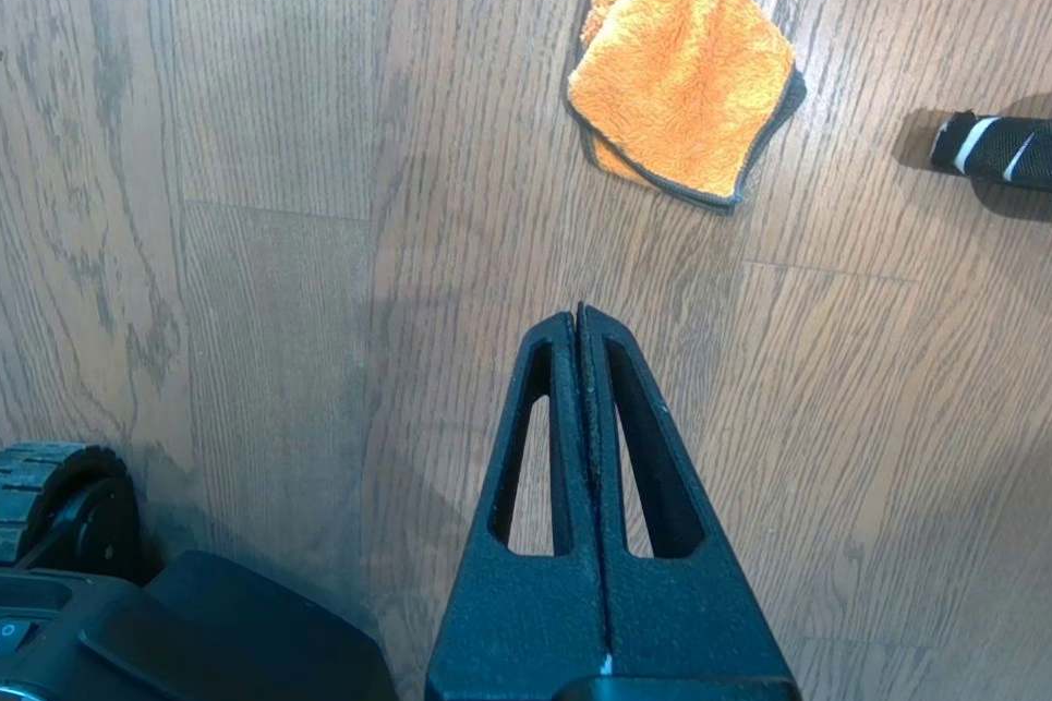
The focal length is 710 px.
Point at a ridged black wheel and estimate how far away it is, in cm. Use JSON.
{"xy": [15, 493], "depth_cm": 43.3}
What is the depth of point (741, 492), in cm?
52.7
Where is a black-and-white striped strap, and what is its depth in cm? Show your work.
Location: (1008, 149)
Edge pixels: (1013, 183), (1022, 118)
Size in the image = √((1022 - 1013)² + (183 - 118)²) = 66 px
Real size ≈ 3.3 cm
Distance from the camera = focal length · real size / size in the image = 710 · 3.3 / 66 = 35.5 cm
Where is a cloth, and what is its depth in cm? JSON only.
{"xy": [684, 93], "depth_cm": 39.9}
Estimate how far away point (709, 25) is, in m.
0.38
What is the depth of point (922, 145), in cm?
43.9
